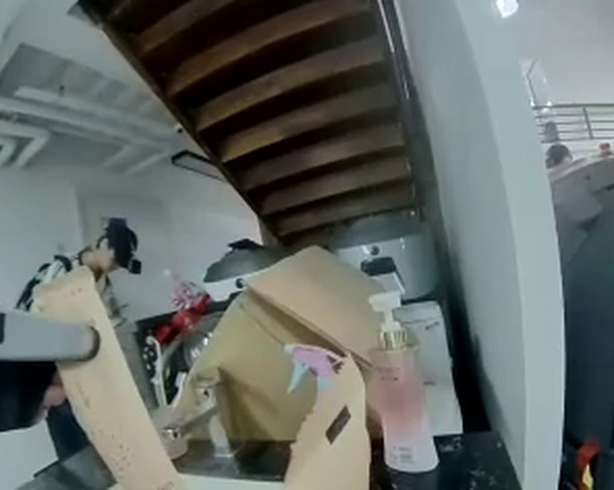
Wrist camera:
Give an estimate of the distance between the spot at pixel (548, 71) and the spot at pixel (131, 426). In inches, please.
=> Roughly 239.2 in in a straight line.
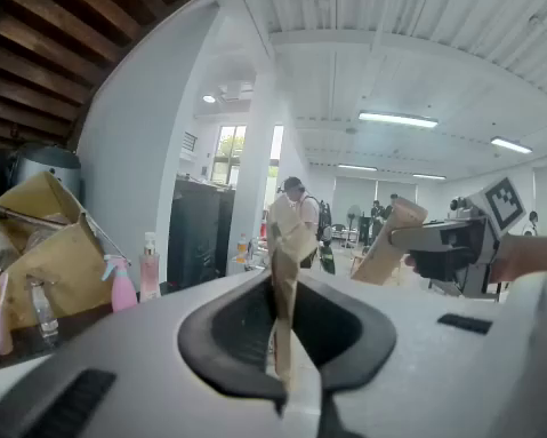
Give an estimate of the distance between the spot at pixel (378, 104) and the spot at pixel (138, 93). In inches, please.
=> Roughly 122.6 in in a straight line.
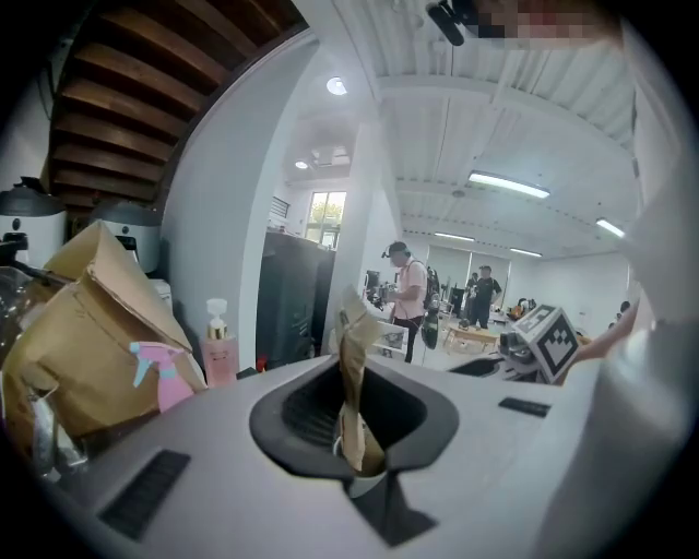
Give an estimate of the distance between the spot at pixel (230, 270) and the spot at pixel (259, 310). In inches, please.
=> Roughly 13.1 in in a straight line.
